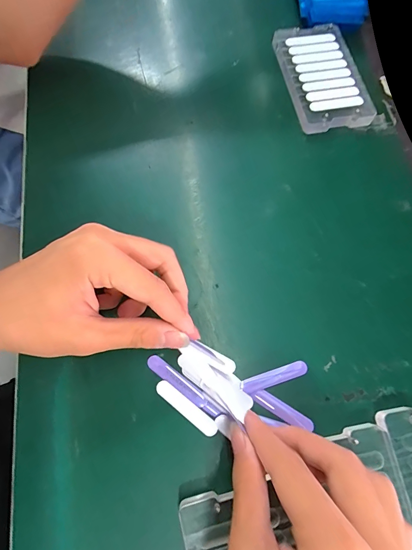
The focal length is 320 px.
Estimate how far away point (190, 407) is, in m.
0.225
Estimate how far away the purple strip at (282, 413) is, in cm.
22.6
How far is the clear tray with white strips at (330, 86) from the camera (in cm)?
31.8
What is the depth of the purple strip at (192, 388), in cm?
23.0
